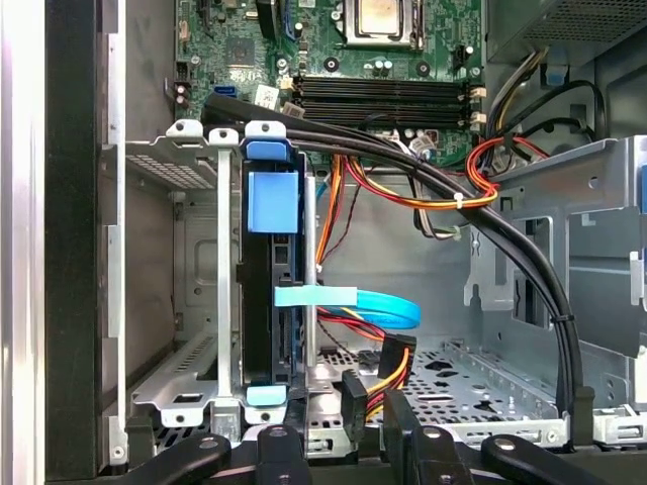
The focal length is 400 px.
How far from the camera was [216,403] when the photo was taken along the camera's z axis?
170 millimetres

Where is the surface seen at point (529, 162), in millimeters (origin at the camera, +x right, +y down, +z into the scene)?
(167, -69, 322)

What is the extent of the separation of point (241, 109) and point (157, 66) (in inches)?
2.91

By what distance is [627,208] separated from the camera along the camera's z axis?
0.190m

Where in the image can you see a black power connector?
[388, 353]

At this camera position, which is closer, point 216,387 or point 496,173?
point 216,387

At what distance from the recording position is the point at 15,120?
311mm

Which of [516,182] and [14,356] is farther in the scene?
[14,356]

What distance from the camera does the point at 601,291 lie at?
0.853ft

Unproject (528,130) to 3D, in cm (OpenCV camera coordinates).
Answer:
(17.3, -9.9, 33.6)

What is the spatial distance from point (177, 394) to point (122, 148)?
0.111 m

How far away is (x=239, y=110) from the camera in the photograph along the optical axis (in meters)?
0.244

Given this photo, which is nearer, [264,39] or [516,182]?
[516,182]

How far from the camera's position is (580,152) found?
0.680 feet

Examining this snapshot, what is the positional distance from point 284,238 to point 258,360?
55 mm

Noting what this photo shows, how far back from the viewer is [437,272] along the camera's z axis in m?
0.341

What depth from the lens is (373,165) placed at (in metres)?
0.323

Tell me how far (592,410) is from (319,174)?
0.713ft
